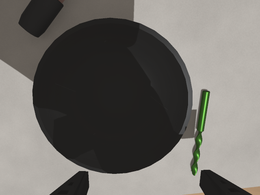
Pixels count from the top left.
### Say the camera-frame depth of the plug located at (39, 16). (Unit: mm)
around 105mm

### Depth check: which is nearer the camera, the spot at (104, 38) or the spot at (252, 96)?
the spot at (104, 38)

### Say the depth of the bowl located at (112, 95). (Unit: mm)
around 126mm

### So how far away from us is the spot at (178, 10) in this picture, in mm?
around 115mm

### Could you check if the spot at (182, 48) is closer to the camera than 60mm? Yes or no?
no

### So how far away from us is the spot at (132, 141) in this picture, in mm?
around 129mm

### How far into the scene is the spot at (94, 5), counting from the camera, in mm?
around 115mm

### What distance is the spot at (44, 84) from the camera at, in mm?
around 108mm

